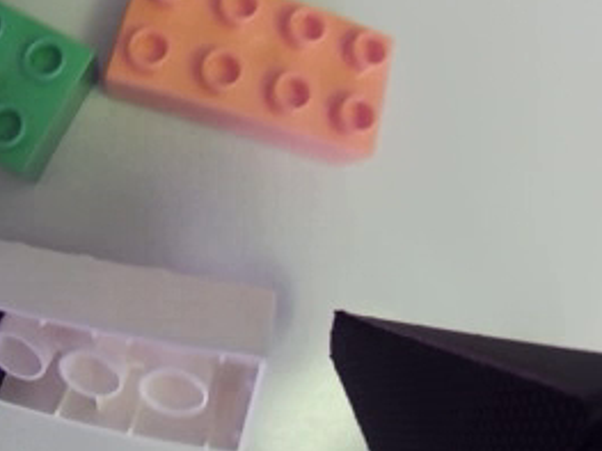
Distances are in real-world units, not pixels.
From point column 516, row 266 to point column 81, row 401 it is 13.1 centimeters.
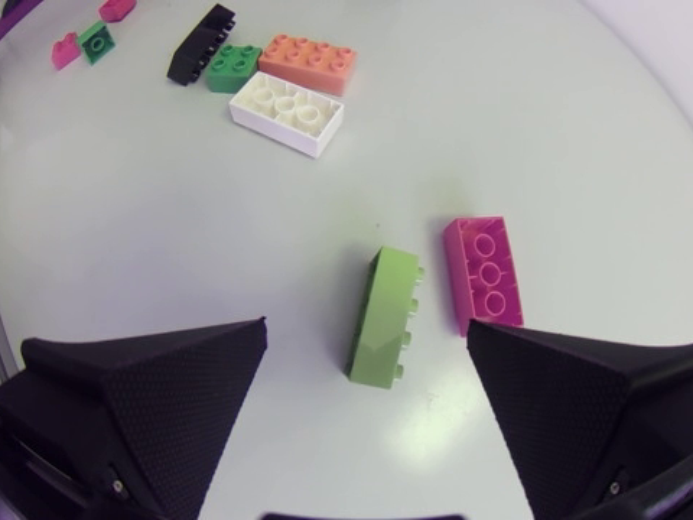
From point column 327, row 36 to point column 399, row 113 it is 9.7 centimeters.
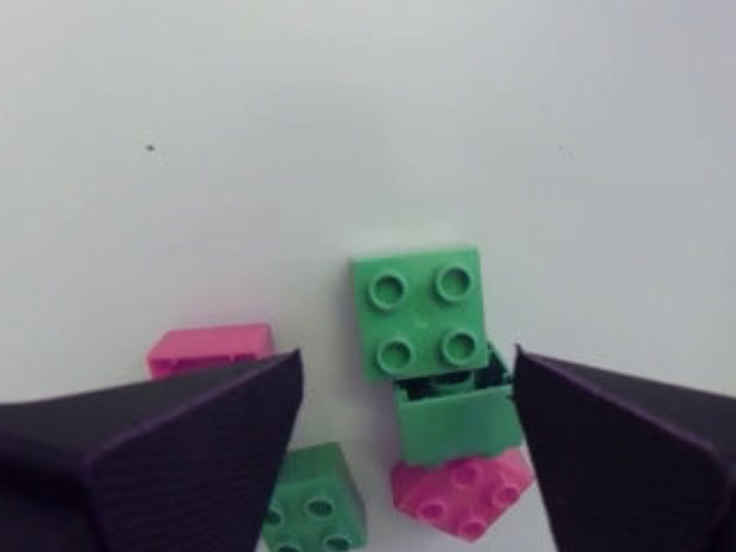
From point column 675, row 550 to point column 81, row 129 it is 16.9 centimeters.
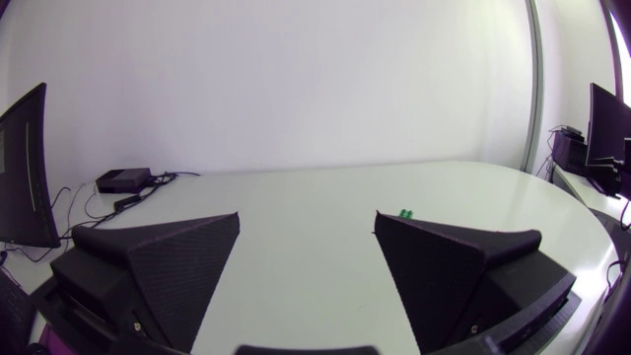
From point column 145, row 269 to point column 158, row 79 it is 83.1 centimeters.
